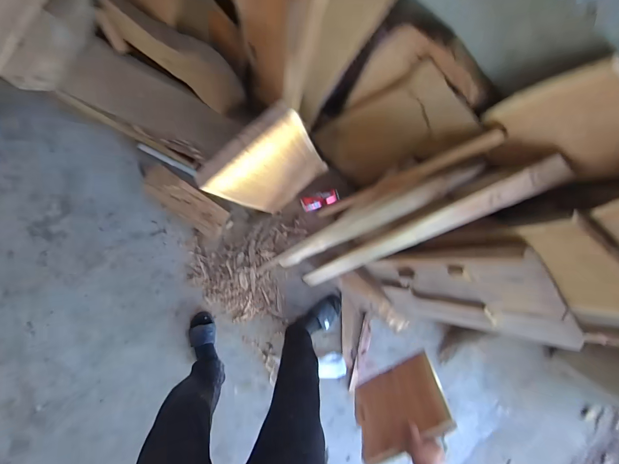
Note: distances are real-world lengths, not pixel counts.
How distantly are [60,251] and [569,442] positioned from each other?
2.330m

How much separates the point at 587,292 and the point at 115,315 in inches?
60.58

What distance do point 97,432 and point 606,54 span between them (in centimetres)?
188.3

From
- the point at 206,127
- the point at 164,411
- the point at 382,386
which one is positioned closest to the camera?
the point at 164,411

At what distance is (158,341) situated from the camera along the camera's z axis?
4.153ft

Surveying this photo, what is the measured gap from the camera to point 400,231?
3.135 feet

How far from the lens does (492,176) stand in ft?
2.303

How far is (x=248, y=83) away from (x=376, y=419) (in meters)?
1.020

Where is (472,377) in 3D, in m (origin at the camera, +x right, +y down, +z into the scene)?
(0.693, 0.620, 1.307)

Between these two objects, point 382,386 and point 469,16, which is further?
point 382,386

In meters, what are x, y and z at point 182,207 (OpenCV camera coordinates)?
(-0.467, -0.090, 1.128)

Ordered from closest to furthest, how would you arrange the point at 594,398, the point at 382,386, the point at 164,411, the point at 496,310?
the point at 164,411
the point at 496,310
the point at 382,386
the point at 594,398

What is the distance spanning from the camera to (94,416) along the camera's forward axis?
1297 millimetres

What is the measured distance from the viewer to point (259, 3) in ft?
2.237

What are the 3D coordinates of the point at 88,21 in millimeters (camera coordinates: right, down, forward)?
(-658, -628, 916)

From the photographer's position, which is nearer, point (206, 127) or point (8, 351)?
point (206, 127)

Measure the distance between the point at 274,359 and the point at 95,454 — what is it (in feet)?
2.782

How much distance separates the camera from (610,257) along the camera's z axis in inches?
20.83

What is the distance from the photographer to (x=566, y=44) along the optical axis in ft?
1.399

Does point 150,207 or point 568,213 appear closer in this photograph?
point 568,213

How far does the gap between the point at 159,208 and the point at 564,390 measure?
178.0cm

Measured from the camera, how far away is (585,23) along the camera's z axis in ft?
1.318

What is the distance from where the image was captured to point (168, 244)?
124.3 cm
